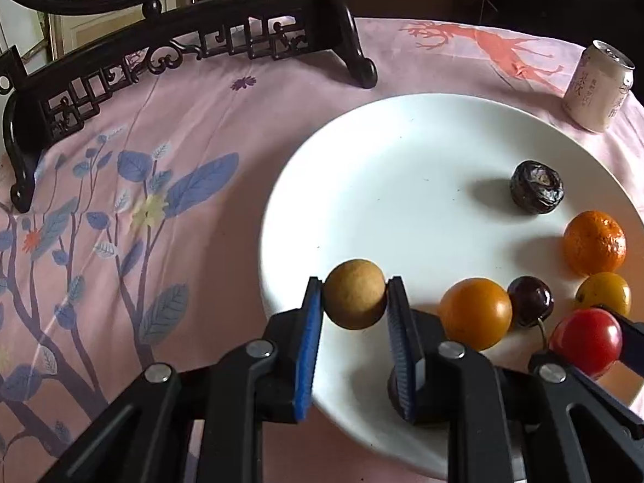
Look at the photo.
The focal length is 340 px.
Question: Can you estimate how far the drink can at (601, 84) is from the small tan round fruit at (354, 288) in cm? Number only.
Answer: 32.2

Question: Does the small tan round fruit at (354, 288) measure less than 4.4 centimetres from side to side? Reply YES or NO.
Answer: YES.

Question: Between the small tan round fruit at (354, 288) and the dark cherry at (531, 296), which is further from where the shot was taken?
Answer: dark cherry

